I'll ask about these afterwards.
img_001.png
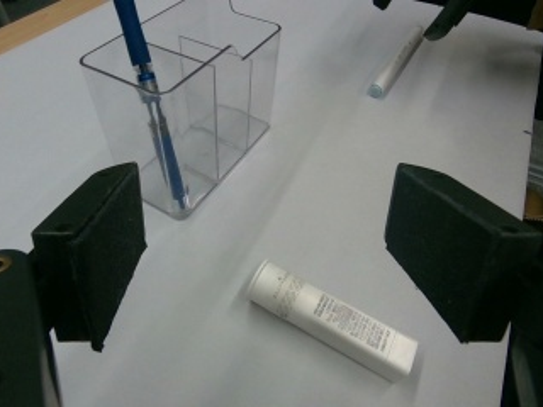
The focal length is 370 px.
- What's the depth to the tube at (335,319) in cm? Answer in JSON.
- {"value_cm": 19.3}
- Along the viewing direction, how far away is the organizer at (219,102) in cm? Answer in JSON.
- {"value_cm": 22.1}
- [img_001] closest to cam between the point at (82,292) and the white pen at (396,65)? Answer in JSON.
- {"value": "point at (82,292)"}
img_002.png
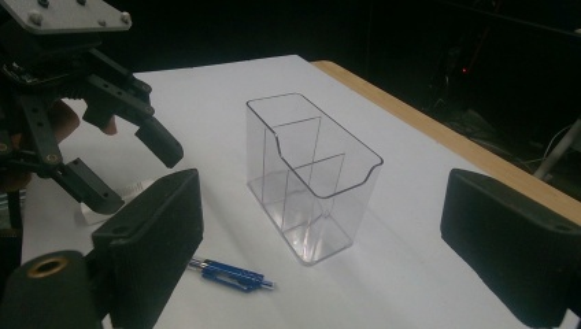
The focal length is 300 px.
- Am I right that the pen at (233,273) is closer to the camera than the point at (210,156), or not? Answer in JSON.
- {"value": true}
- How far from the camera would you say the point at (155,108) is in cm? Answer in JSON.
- {"value_cm": 44.7}
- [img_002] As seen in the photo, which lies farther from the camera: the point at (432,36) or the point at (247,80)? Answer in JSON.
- {"value": "point at (432,36)"}
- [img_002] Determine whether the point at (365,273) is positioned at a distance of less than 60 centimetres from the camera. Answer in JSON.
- {"value": true}
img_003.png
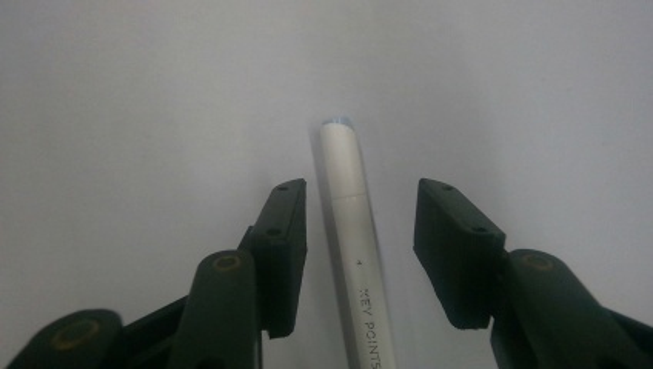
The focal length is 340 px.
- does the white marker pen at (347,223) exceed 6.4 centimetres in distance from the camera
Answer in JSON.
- {"value": true}
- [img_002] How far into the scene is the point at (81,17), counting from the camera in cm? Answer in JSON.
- {"value_cm": 18.4}
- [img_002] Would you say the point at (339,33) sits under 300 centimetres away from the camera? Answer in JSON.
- {"value": true}
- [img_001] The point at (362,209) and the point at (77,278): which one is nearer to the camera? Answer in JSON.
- {"value": "point at (77,278)"}
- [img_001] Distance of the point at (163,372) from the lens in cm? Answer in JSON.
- {"value_cm": 18.8}
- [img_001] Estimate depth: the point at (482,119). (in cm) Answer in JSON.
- {"value_cm": 35.1}
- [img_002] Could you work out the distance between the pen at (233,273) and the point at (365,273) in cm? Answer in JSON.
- {"value_cm": 11.4}
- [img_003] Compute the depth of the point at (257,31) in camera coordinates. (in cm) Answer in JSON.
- {"value_cm": 12.4}
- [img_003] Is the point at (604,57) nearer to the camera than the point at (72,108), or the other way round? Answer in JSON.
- {"value": "point at (72,108)"}
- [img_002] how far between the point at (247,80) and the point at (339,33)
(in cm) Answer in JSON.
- {"value_cm": 100.8}
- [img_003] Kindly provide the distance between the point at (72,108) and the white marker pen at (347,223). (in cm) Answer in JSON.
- {"value_cm": 10.4}
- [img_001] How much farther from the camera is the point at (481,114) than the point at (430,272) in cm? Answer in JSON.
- {"value_cm": 26.1}
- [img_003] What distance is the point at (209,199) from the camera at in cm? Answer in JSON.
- {"value_cm": 12.0}
